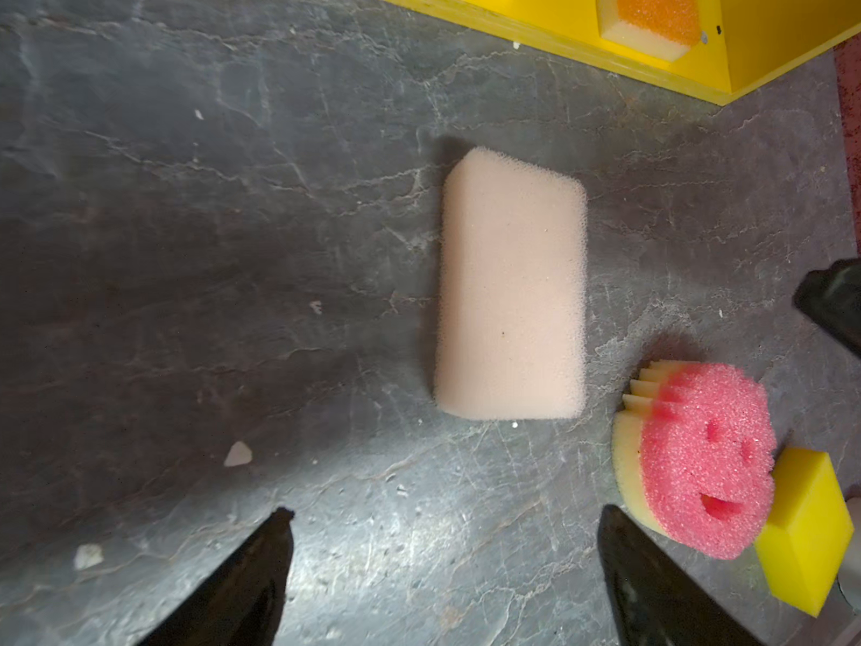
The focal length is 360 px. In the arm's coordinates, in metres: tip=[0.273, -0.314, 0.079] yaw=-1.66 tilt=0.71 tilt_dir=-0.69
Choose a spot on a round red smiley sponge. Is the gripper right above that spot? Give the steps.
Round red smiley sponge: at (694, 438)
Spot straight below the gripper: (370, 463)
Offset right in the picture ≈ 0.166 m
Offset up in the picture ≈ 0.002 m
Picture right, in the arm's axes = (cos(yaw), sin(yaw)) = (cos(-1.66), sin(-1.66)) = (-0.089, -0.996)
Picture up, in the arm's axes = (-sin(yaw), cos(yaw)) = (0.996, -0.089)
Move = offset right × picture right + offset up × picture up = 0.166 × (-0.089, -0.996) + 0.002 × (0.996, -0.089) = (-0.013, -0.166) m
Goal = tip + move = (0.273, -0.314) + (-0.013, -0.166) = (0.260, -0.480) m
Distance to move = √((-0.013)² + (-0.166)²) = 0.167 m
Lined up (within 0.02 m)? 0.167 ≥ 0.02, so no
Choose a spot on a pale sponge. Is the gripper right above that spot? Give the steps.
Pale sponge: at (512, 290)
Spot straight below the gripper: (370, 463)
Offset right in the picture ≈ 0.055 m
Offset up in the picture ≈ 0.070 m
Picture right, in the arm's axes = (cos(yaw), sin(yaw)) = (cos(-1.66), sin(-1.66)) = (-0.089, -0.996)
Picture up, in the arm's axes = (-sin(yaw), cos(yaw)) = (0.996, -0.089)
Move = offset right × picture right + offset up × picture up = 0.055 × (-0.089, -0.996) + 0.070 × (0.996, -0.089) = (0.065, -0.061) m
Goal = tip + move = (0.273, -0.314) + (0.065, -0.061) = (0.338, -0.375) m
Distance to move = √(0.065² + (-0.061)²) = 0.089 m
Lined up (within 0.02 m)? 0.089 ≥ 0.02, so no
